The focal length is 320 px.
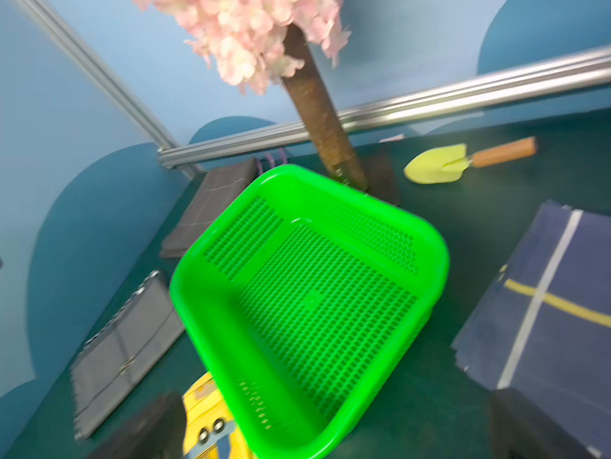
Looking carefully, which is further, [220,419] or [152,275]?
[152,275]

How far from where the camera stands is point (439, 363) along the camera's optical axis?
34.9cm

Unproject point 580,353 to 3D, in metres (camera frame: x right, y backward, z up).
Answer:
(0.262, -0.290, -0.110)

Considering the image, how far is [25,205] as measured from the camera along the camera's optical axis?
0.693m

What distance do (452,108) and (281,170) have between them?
0.968 feet

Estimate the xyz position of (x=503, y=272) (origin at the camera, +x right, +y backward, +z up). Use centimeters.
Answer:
(23.6, -37.1, -4.7)

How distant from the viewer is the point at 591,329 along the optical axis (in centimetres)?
29.6

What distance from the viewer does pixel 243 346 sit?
462 millimetres

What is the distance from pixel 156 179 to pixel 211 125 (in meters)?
0.210

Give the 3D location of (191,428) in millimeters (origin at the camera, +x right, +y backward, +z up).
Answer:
(-156, -455, -256)

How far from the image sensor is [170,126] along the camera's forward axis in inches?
34.79

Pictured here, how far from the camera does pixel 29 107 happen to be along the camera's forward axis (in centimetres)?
70.5

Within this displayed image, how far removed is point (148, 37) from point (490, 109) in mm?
673

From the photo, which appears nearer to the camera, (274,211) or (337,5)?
(337,5)

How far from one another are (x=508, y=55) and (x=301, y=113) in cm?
31.9

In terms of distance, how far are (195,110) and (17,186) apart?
1.253 feet

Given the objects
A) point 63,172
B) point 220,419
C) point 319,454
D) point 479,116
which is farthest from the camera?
point 63,172

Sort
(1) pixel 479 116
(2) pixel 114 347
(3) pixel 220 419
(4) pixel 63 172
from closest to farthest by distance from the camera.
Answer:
1. (3) pixel 220 419
2. (1) pixel 479 116
3. (2) pixel 114 347
4. (4) pixel 63 172

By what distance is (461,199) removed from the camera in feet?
1.526

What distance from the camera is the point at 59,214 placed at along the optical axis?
73.3 centimetres

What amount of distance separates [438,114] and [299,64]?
28.2cm

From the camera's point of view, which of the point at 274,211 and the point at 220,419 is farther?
the point at 274,211

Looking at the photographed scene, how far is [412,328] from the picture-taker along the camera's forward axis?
301mm
